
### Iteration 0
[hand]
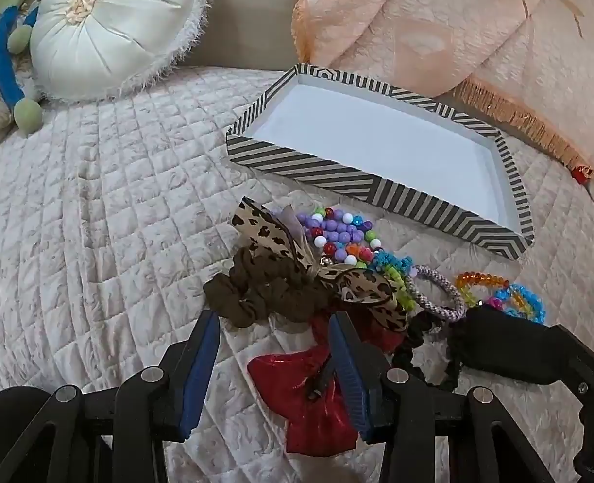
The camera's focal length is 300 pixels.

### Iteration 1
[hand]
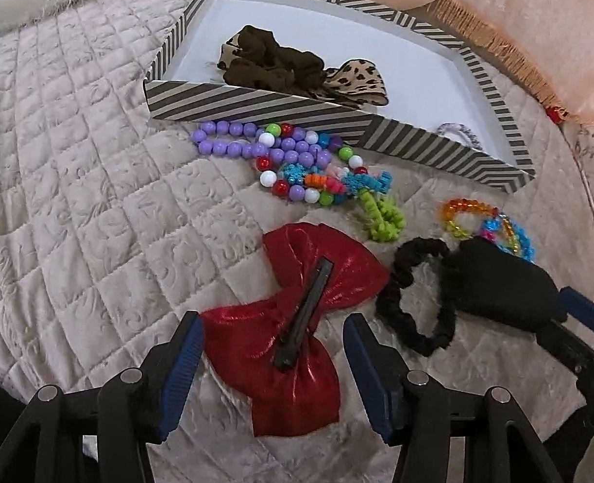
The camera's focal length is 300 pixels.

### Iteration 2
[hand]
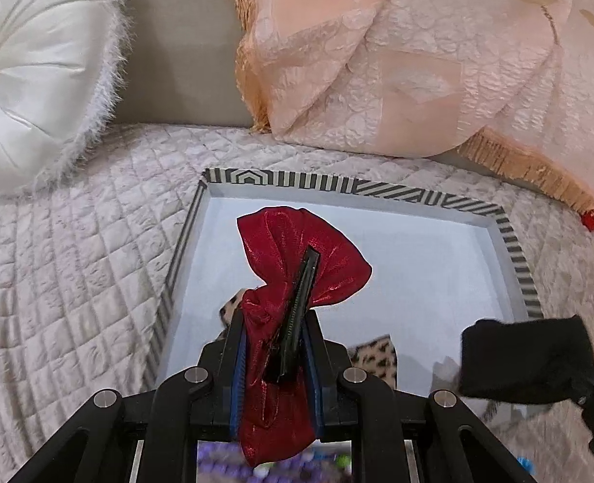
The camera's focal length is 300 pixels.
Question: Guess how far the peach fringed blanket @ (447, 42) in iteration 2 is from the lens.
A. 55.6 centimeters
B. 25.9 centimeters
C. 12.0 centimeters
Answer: B.

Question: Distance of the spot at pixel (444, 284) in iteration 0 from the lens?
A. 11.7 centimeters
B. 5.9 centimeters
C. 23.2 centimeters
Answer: C.

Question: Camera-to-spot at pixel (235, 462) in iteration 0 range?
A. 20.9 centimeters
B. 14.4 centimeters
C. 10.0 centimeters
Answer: B.

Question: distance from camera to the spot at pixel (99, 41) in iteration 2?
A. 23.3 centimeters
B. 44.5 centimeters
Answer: A.

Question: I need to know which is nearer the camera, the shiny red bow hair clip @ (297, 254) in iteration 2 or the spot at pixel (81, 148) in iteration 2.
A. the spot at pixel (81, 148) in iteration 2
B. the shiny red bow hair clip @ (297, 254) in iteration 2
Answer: B.

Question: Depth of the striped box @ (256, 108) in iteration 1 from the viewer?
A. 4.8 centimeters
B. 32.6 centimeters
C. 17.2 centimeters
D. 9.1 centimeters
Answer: C.

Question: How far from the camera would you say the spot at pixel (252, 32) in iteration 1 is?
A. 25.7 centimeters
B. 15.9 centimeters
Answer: B.

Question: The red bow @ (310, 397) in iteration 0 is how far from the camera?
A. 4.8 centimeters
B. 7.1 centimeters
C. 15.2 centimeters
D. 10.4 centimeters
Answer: C.

